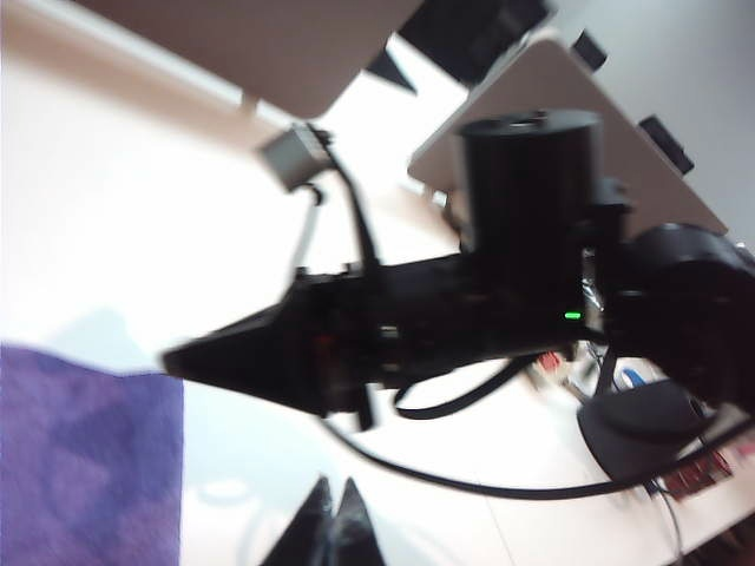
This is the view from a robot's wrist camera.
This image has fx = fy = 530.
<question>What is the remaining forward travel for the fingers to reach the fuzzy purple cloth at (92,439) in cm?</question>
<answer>18</answer>
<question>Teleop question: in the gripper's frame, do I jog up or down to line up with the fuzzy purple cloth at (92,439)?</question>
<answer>down</answer>
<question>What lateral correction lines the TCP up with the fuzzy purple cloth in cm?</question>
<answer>left by 18</answer>
